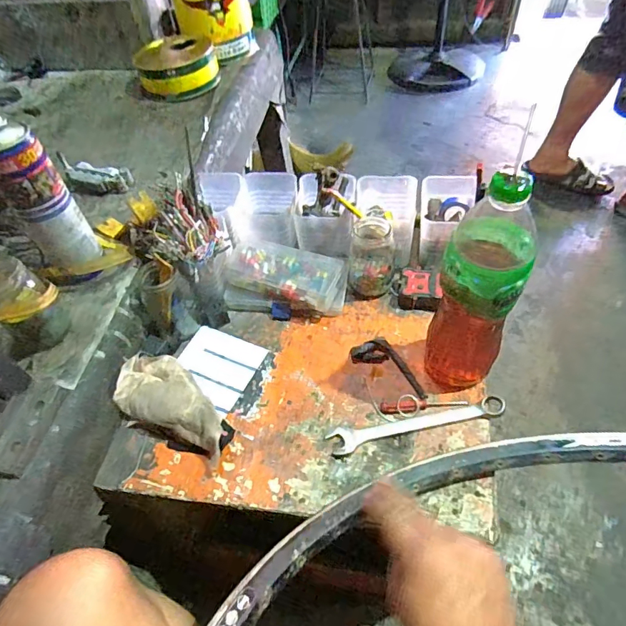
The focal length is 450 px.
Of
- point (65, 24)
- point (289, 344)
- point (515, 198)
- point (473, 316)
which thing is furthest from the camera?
point (65, 24)

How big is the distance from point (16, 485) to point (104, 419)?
0.11 metres

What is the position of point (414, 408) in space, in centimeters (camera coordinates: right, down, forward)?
(11.7, 11.1, 52.4)

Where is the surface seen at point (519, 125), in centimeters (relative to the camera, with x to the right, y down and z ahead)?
(80.6, -73.3, 176.4)

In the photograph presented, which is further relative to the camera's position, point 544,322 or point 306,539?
point 544,322

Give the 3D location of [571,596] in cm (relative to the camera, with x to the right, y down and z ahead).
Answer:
(45.9, 50.4, 80.2)

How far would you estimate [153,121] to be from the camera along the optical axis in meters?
0.90

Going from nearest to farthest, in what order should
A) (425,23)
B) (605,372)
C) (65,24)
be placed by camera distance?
(65,24) < (605,372) < (425,23)

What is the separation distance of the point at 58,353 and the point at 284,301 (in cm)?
28.6

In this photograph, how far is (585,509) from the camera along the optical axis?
2.907 feet

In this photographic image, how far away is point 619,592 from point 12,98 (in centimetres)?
153.8

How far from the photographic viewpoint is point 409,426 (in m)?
0.52

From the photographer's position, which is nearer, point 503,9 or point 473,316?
point 473,316

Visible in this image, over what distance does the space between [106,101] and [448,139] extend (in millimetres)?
1281

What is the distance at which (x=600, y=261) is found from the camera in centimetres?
130.4

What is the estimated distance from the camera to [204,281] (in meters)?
0.61

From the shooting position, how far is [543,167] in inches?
57.59

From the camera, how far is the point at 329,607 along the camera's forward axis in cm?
79.2

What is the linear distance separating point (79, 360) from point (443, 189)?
0.54m

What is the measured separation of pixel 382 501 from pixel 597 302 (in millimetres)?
1103

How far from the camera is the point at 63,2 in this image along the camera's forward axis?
96.6 cm

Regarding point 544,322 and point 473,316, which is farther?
point 544,322

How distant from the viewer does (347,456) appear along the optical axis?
0.51 metres
